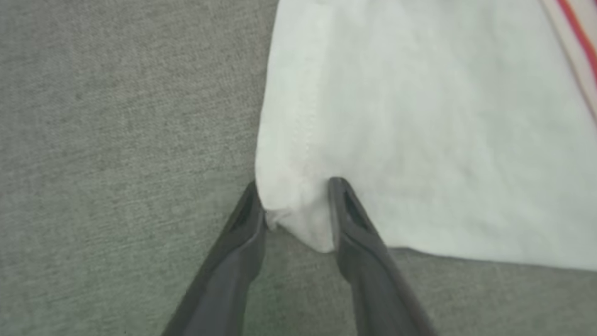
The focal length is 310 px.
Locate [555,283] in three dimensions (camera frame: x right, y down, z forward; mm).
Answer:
(79, 35, 94)

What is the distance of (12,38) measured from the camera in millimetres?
101

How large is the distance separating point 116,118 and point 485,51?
125mm

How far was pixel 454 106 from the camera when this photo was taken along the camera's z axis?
0.103 meters

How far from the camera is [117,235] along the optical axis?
9.1 cm

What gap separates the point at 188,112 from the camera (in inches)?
3.82

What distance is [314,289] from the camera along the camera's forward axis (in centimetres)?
9.1

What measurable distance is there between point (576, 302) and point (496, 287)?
27mm

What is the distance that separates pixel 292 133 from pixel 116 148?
2.23 inches

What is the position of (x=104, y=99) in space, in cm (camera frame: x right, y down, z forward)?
(-6.4, -2.3, 9.7)

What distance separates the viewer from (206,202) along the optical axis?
93 millimetres

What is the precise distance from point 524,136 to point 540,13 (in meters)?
0.044

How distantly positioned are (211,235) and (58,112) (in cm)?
6.6

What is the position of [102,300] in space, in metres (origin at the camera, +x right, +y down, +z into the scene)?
(-0.059, 0.040, 0.089)

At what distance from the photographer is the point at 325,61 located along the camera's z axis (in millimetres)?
102

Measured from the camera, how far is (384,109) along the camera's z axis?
101 millimetres

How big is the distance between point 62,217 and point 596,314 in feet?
0.555

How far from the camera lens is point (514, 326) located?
0.092 m
